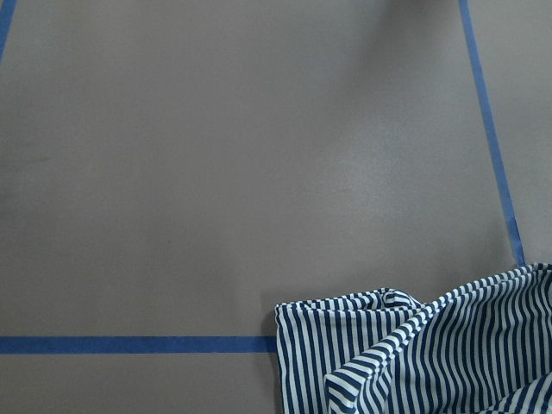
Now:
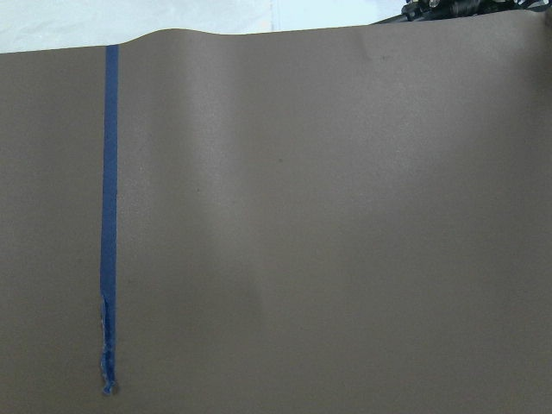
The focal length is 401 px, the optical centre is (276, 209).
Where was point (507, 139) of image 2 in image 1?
[367, 16]
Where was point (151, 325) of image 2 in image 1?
[28, 83]
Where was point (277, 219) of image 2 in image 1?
[159, 31]
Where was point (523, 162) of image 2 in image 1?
[375, 35]
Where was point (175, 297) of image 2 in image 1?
[55, 68]
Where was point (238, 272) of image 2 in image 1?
[115, 60]
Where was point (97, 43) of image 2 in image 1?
out of view
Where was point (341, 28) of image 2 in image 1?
out of view
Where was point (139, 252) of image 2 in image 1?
[31, 30]
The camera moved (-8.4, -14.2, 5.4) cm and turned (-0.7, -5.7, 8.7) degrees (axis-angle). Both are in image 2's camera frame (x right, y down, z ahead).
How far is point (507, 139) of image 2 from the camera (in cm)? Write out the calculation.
Same point in image 1: (367, 16)
Lens distortion: small
Corrected for the turn = (367, 16) rotated by (0.7, 5.7, -8.7) degrees = (379, -10)
Parallax in y = -10 - 139 = -149 px
Pixels from centre = -10 - 209 = -219 px
Depth = (focal length * move down - pixels from centre * move ahead) / parallax = (401 * (-14.2) - (-219) * 5.4) / (-149) = (-5694.2 - (-1182.6)) / (-149) = -4511.6 / (-149) = 30.3 cm
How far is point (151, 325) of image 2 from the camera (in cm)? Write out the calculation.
Same point in image 1: (28, 83)
Lens distortion: small
Corrected for the turn = (28, 83) rotated by (0.7, 5.7, -8.7) degrees = (64, 119)
Parallax in y = 119 - 325 = -206 px
Pixels from centre = 119 - 209 = -90 px
Depth = (focal length * move down - pixels from centre * move ahead) / parallax = (401 * (-14.2) - (-90) * 5.4) / (-206) = (-5694.2 - (-486)) / (-206) = -5208.2 / (-206) = 25.3 cm
